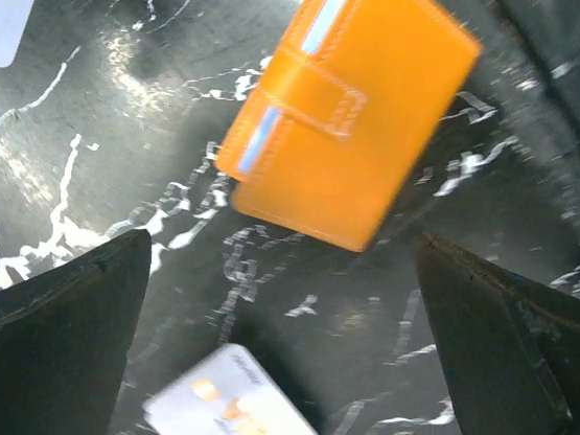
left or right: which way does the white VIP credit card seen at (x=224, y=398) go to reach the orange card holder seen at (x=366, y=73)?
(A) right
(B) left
A
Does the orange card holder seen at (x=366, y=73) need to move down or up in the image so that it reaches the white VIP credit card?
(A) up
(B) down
B
